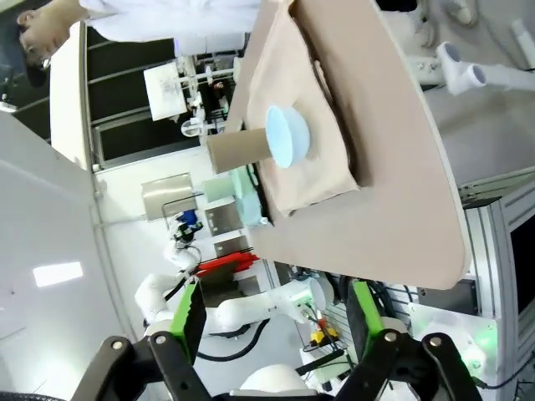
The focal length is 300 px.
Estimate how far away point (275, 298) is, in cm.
118.5
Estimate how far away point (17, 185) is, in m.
1.99
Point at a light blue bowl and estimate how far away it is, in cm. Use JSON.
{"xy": [287, 129], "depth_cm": 48.9}
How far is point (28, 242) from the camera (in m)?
2.04
